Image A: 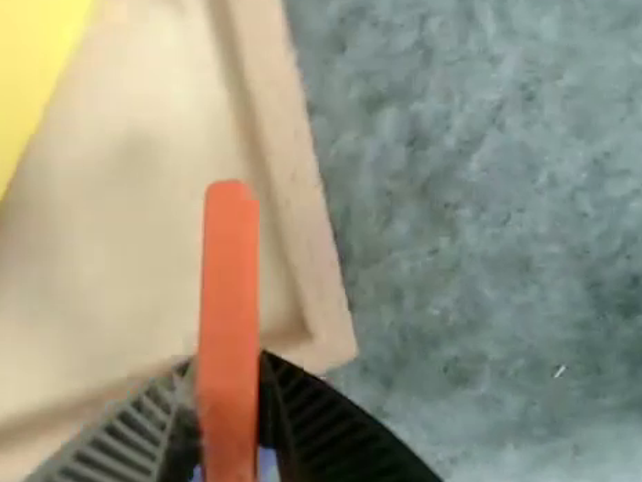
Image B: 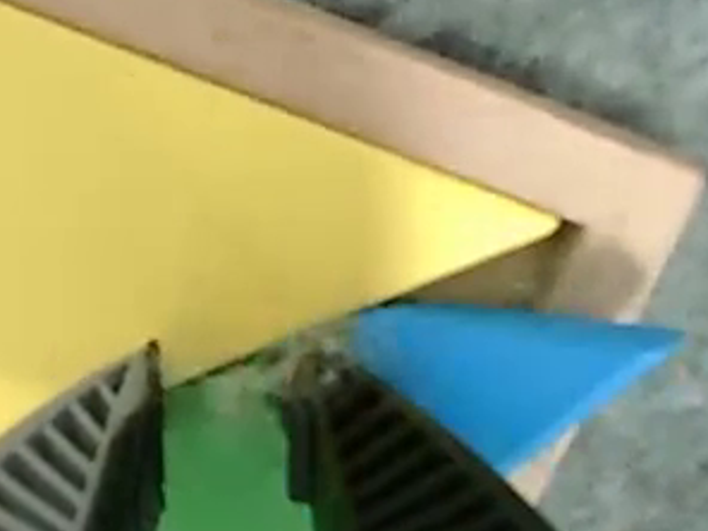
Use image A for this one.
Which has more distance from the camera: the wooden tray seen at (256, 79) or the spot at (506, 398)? The spot at (506, 398).
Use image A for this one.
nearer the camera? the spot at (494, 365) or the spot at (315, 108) The spot at (315, 108).
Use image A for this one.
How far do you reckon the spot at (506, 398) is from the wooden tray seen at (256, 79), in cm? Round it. 13 cm.
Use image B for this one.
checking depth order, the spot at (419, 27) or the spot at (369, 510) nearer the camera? The spot at (369, 510).
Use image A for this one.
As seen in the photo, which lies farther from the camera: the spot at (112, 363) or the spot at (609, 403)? The spot at (609, 403).
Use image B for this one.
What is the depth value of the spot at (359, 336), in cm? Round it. 12 cm.
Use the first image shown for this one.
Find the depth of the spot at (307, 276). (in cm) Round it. 15 cm.
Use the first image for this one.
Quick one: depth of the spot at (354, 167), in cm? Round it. 14 cm.
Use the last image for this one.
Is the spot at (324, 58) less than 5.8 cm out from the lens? No.
